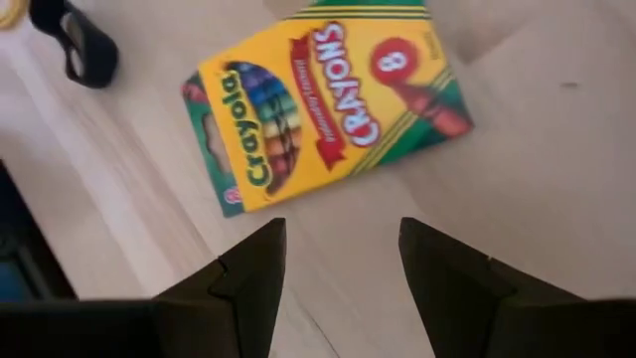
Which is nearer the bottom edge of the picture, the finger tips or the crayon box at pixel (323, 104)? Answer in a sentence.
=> The finger tips are closer to the bottom edge than the crayon box at pixel (323, 104).
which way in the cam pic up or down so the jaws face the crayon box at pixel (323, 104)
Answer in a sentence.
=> It has to go up to point at the crayon box at pixel (323, 104).
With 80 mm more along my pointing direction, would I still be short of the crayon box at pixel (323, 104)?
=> no
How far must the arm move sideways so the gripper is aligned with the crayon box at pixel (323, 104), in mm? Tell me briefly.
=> For the crayon box at pixel (323, 104): 8 mm left.
